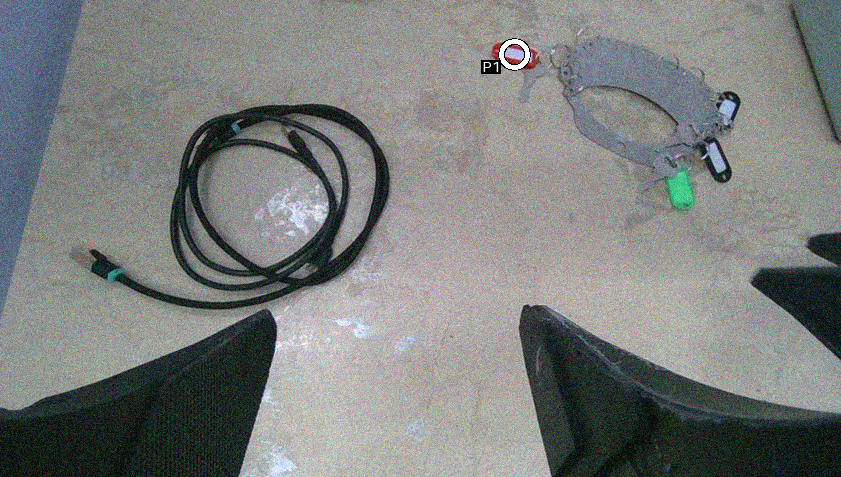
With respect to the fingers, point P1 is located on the right.
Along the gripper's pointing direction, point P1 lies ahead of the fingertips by 35 centimeters.
